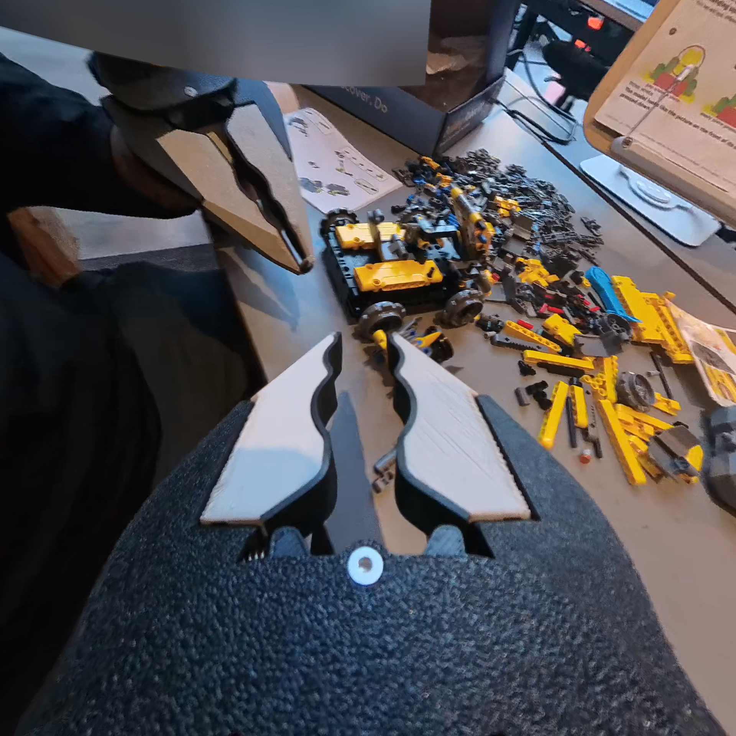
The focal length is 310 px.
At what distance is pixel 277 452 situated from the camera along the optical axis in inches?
3.02

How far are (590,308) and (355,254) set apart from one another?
27.1cm

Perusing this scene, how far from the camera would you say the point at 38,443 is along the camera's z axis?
0.18m

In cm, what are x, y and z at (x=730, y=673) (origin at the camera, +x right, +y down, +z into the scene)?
(22.7, 19.1, 19.3)

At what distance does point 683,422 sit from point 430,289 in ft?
0.89

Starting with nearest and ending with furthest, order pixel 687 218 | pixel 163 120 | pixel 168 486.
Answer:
pixel 168 486 < pixel 163 120 < pixel 687 218

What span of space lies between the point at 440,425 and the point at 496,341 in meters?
0.23

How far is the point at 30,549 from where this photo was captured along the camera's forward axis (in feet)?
0.56

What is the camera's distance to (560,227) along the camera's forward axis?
0.40 meters

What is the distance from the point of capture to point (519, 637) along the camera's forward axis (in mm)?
44

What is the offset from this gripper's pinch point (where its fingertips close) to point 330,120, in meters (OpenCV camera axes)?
(-0.052, -0.330, 0.277)

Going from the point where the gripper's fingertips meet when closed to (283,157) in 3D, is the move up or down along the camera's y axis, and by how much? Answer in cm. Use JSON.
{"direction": "up", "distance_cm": 11.6}

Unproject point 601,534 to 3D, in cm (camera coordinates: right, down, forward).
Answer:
(4.6, 3.3, 6.0)

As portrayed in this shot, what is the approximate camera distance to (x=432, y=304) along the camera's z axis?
0.978 feet

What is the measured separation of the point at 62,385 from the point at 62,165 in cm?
17.9

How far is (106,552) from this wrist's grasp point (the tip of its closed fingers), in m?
0.24

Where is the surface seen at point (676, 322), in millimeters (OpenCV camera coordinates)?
(332, -49, 332)

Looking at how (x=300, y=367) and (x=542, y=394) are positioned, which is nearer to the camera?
(x=300, y=367)

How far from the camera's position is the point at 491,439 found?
0.266 feet

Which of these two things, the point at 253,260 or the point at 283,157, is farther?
the point at 253,260

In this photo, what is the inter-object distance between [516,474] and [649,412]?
0.32 metres

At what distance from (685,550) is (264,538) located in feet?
1.05

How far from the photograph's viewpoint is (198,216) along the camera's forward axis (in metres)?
1.20

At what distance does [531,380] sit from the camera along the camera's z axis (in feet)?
0.91

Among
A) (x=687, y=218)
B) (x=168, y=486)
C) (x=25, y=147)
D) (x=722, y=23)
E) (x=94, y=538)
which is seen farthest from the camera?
(x=687, y=218)

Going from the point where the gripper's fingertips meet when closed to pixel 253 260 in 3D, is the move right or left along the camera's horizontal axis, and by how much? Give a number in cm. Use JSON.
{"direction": "left", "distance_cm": 10.3}

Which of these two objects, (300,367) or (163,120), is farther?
(163,120)
